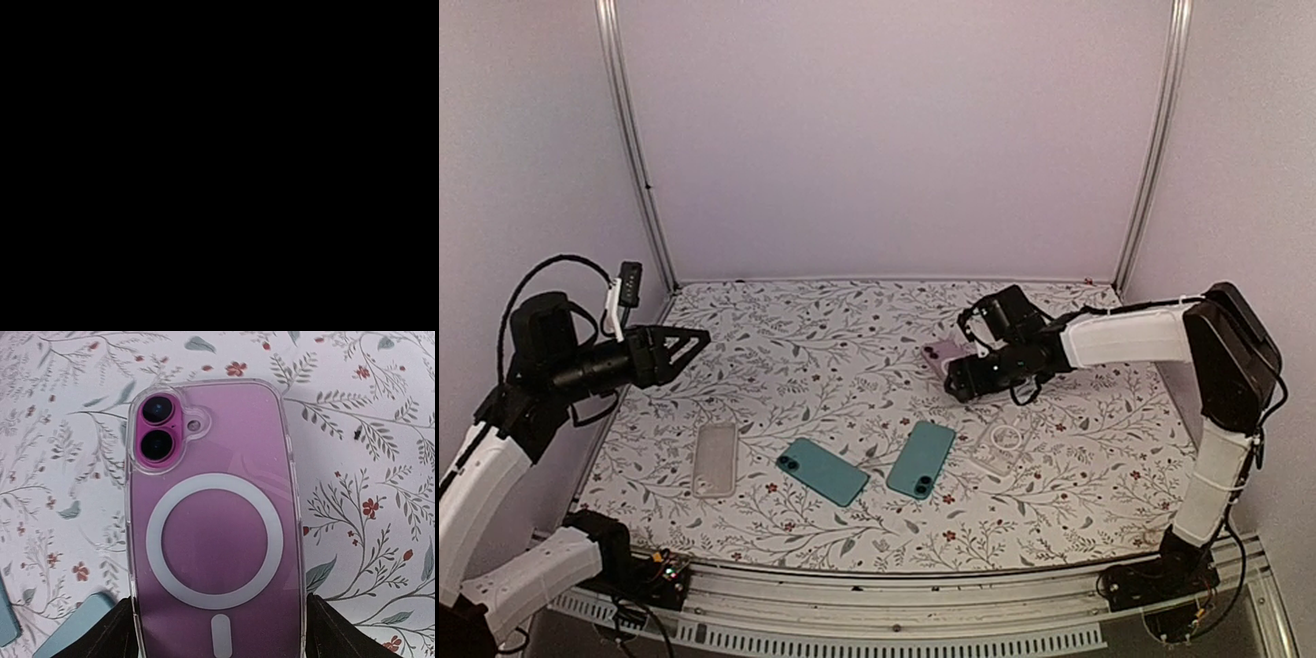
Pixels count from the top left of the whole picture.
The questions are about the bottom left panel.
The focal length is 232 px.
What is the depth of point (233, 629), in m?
0.08
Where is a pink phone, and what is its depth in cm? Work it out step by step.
Location: (214, 536)
Endpoints: (126, 527), (299, 516)
Size in pixels = √((299 - 126)² + (527 - 516)²) = 173 px
Real size ≈ 7.3 cm
Depth = focal length × real size / size in pixels = 232 × 7.3 / 173 = 9.8 cm
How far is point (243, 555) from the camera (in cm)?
8.9
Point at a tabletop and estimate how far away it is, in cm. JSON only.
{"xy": [367, 433], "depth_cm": 14.1}
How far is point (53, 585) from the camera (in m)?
0.15
